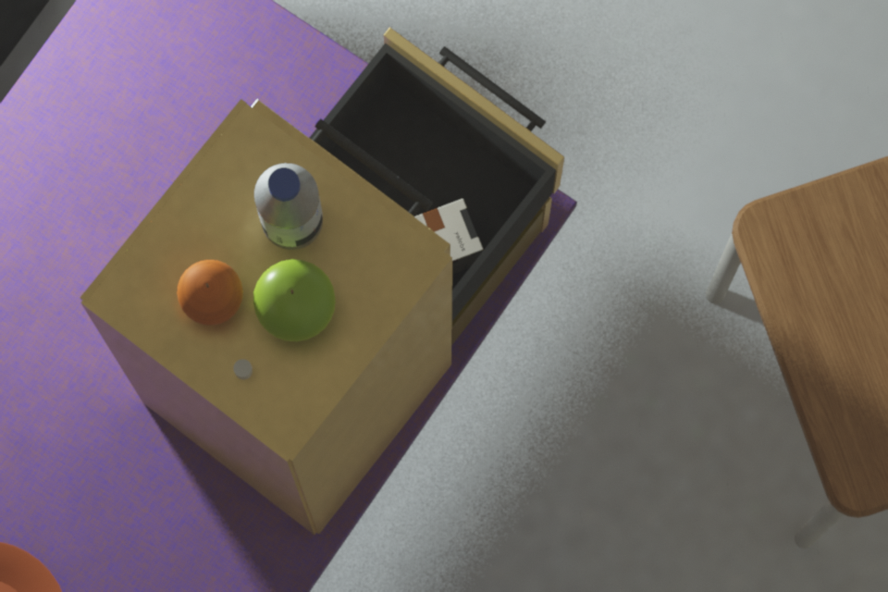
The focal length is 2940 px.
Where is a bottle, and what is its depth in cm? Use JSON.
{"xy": [289, 206], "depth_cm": 278.8}
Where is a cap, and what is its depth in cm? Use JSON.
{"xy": [242, 369], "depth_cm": 287.5}
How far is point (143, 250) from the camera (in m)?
2.92
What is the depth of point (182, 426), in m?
3.40
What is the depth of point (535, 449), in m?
4.28
